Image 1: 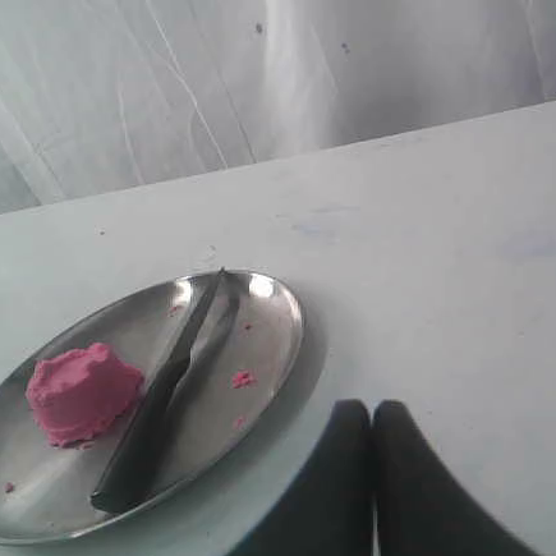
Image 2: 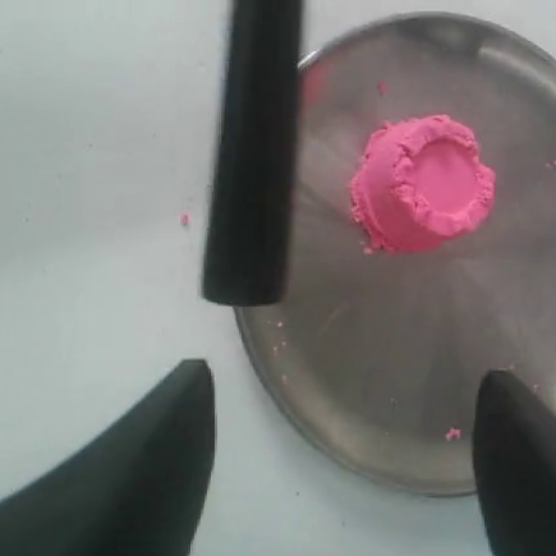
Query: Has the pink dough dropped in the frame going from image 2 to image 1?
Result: Yes
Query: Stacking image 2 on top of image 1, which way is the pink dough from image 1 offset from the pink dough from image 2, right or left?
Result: Left
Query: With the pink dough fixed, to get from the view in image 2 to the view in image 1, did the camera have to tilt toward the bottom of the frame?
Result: No
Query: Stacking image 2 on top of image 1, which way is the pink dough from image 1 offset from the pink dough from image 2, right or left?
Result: Left
